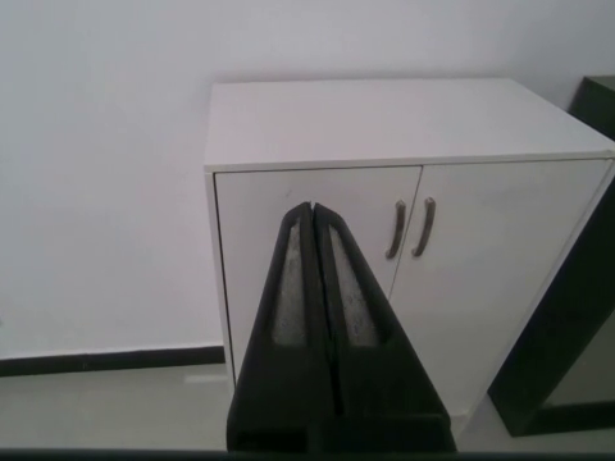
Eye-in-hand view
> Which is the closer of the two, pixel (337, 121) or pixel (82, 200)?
Pixel (337, 121).
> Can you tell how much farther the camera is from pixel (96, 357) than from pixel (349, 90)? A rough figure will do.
36 centimetres.
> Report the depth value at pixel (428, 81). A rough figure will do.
68 centimetres.
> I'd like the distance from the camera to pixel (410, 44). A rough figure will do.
66 centimetres.
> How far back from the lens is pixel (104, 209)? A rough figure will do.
75 centimetres.
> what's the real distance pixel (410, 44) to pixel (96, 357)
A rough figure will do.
95 centimetres.
